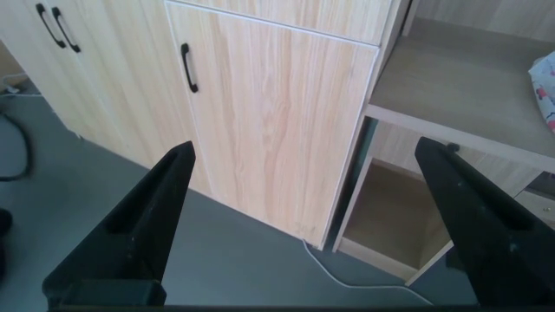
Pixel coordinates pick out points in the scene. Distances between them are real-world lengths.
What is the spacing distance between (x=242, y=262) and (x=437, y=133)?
817mm

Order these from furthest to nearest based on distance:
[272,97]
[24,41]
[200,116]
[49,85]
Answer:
[49,85] → [24,41] → [200,116] → [272,97]

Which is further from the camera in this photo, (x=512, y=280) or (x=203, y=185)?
(x=203, y=185)

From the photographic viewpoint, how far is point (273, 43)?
1.762 ft

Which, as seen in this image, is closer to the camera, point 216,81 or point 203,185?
point 216,81

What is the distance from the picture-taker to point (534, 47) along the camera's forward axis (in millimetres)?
685

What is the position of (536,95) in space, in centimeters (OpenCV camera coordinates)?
(48.4, -13.1, 53.2)

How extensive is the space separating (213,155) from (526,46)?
88.2 centimetres

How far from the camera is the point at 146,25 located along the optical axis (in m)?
0.657

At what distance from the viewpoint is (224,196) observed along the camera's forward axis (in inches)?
43.64

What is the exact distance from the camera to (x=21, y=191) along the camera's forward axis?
142.0 cm

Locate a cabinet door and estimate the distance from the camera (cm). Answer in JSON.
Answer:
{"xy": [270, 113], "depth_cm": 66.9}

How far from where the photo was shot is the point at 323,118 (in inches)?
23.90

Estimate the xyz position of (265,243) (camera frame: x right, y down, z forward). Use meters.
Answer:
(-0.044, 0.304, 1.114)

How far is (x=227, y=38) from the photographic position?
22.72 inches

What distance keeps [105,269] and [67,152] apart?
72.89 inches

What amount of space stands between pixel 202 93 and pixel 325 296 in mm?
776

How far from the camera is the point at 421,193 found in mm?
1093
